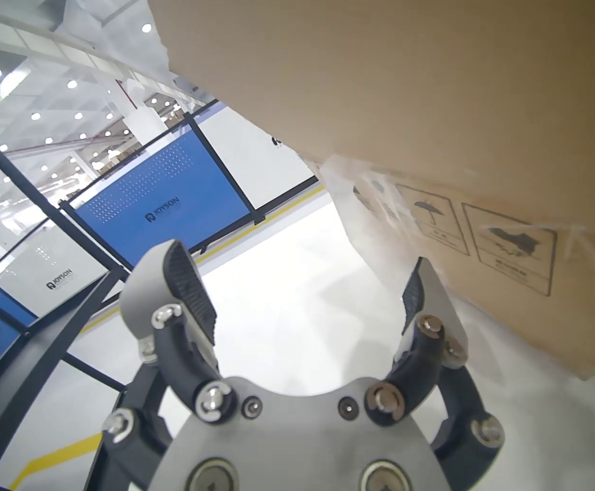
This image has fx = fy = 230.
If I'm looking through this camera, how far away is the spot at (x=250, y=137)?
The spot at (x=250, y=137) sits about 2104 millimetres away.
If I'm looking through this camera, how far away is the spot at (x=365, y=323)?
The spot at (x=365, y=323) sits about 237 millimetres away.
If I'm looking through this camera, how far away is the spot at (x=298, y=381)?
The spot at (x=298, y=381) sits about 225 millimetres away.
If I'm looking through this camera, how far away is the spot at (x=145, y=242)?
The spot at (x=145, y=242) sits about 2367 millimetres away.
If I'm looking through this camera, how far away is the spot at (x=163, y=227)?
The spot at (x=163, y=227) sits about 2327 millimetres away.
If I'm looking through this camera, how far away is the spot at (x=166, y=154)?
The spot at (x=166, y=154) sits about 2046 millimetres away.
